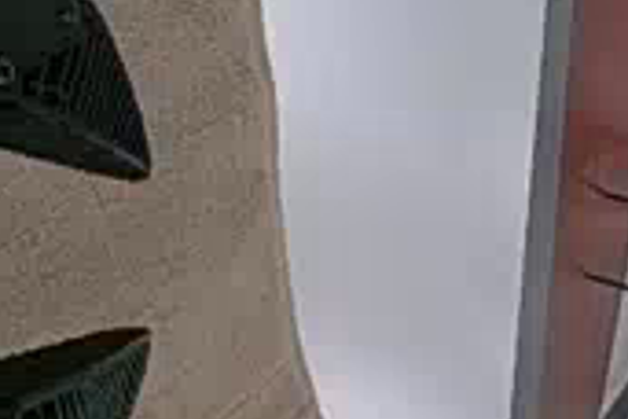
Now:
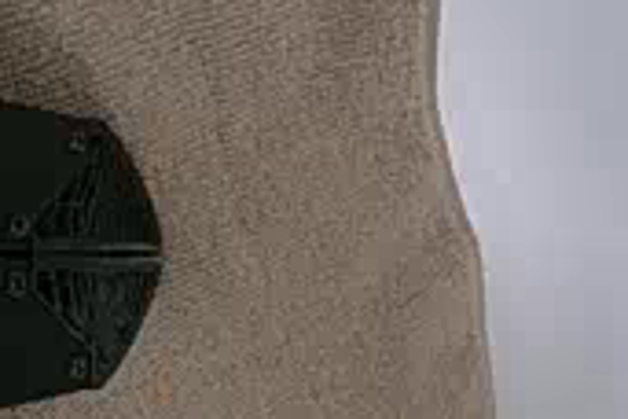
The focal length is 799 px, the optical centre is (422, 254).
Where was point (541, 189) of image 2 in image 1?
[343, 55]
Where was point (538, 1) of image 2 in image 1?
out of view
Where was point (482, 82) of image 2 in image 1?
out of view
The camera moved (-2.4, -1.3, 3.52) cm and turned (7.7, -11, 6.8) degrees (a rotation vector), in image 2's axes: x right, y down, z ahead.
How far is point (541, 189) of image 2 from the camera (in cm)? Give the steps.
Same point in image 1: (343, 55)
Lens distortion: small
With the camera's turn undone = (343, 55) rotated by (-7.7, 11, -6.8) degrees = (481, 168)
Shift in x = 481 - 541 = -60 px
Pixels from centre = 481 - 422 = 59 px
Depth = (focal length × move right - pixels from centre × move ahead) / shift = (799 × (-2.4) - 59 × 3.52) / (-60) = (-1917.6 - 207.68) / (-60) = -2125.28 / (-60) = 35.4 cm
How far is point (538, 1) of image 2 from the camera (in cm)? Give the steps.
Same point in image 1: out of view, so can't triangulate
Depth ≈ 31.4 cm
